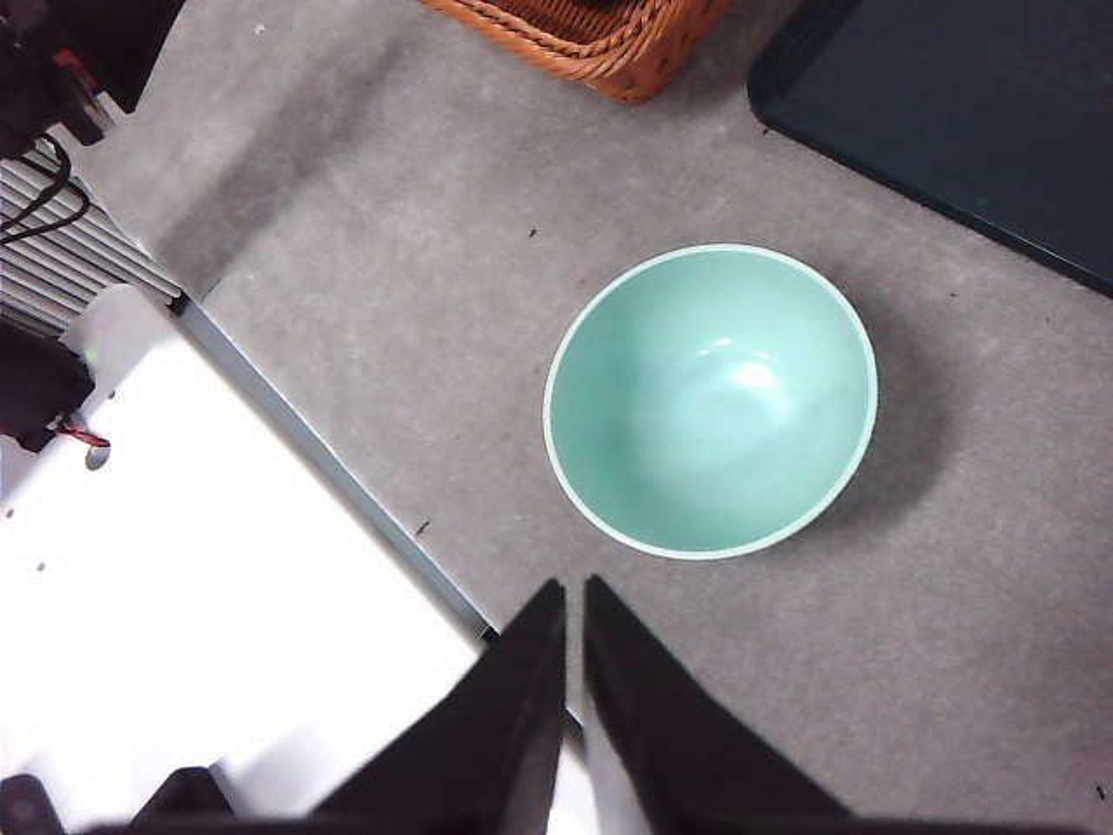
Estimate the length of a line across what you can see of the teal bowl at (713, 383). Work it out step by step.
Real span ≈ 12.2 cm
Edge pixels: (592, 520), (828, 284)
Apparent span = √((828 - 592)² + (520 - 284)²) = 334 px
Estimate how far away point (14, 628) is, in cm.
44.4
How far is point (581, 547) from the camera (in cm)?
33.8
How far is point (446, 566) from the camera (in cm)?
35.6
